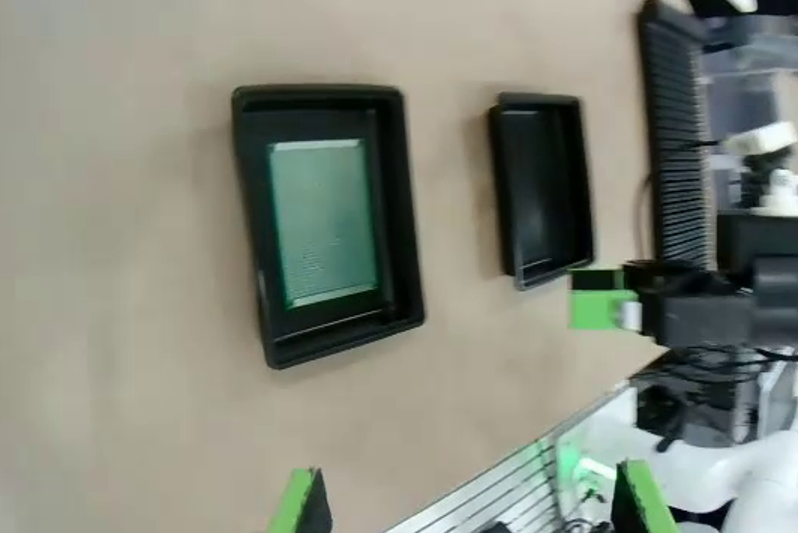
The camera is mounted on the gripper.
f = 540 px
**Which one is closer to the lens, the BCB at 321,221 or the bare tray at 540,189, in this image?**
The BCB

